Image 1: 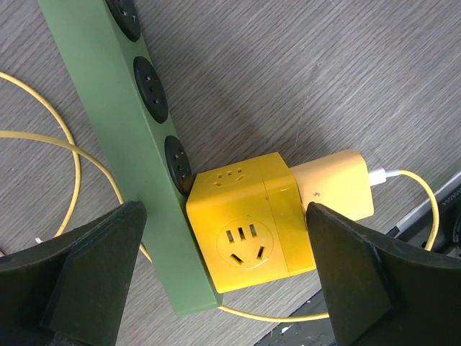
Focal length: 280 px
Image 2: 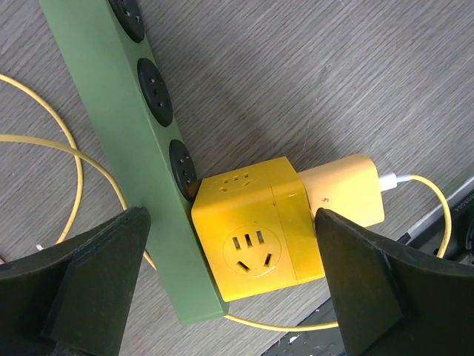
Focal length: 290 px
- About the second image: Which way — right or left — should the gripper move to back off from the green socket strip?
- right
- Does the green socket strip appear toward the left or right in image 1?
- left
